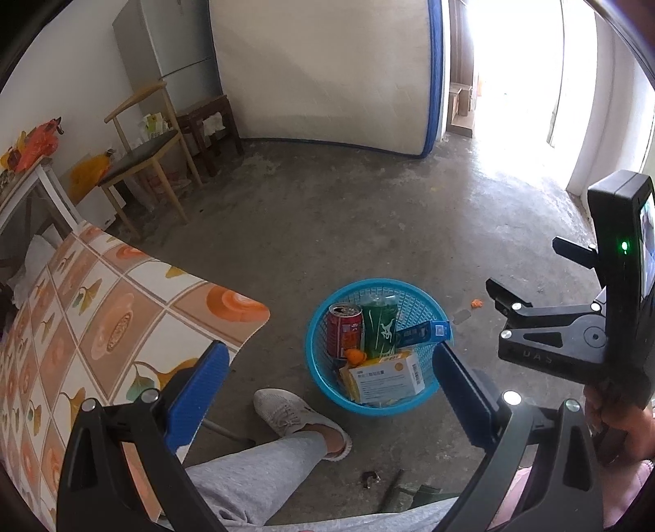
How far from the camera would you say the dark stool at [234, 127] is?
51.5in
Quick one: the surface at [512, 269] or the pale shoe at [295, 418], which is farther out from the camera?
the surface at [512, 269]
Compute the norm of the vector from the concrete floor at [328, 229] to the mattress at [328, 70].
35.0in
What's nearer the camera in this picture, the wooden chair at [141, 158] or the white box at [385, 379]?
the white box
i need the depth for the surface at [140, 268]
8.0in
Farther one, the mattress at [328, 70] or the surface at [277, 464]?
the mattress at [328, 70]
